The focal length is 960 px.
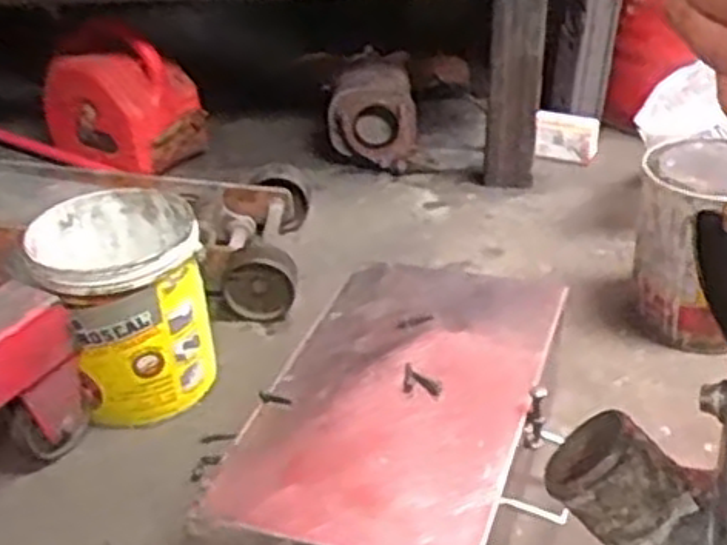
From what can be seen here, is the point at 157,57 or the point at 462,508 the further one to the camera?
the point at 157,57

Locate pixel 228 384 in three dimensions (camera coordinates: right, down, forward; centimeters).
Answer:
(-15.0, 12.5, 107.4)

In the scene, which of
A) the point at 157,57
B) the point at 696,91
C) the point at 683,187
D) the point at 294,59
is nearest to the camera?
the point at 683,187

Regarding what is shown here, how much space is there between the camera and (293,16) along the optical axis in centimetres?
152.4

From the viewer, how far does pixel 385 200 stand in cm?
144.7

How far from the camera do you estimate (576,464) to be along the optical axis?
310mm

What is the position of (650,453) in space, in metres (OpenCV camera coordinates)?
(0.087, 0.055, 0.286)

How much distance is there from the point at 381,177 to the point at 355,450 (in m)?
0.736

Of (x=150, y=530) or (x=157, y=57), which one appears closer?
(x=150, y=530)

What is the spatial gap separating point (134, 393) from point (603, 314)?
0.561 metres

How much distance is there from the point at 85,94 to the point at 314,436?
2.693ft

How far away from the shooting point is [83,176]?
4.310 ft

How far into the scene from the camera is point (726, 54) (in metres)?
0.241

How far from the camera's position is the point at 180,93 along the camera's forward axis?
4.964 ft

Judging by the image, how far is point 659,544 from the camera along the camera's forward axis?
0.927ft

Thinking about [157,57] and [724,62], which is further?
[157,57]

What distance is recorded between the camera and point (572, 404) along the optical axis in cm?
104.3

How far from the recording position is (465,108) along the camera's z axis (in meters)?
1.764

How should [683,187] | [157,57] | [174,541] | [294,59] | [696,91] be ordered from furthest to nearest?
[294,59], [157,57], [696,91], [683,187], [174,541]

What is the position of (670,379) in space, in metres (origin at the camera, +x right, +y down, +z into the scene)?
(0.344, 0.120, 1.058)

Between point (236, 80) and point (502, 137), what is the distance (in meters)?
0.467

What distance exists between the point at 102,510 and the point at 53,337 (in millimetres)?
175

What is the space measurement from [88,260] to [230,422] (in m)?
0.249
